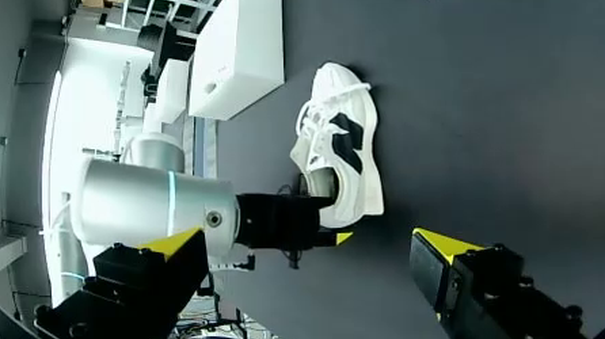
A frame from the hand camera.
measured distance the shoe @ (x=335, y=125) to the white box @ (x=239, y=46): 0.337 m
the shoe @ (x=335, y=125) span across: 0.129 m
far object the white box @ (x=239, y=46) vs the shoe @ (x=335, y=125): the white box
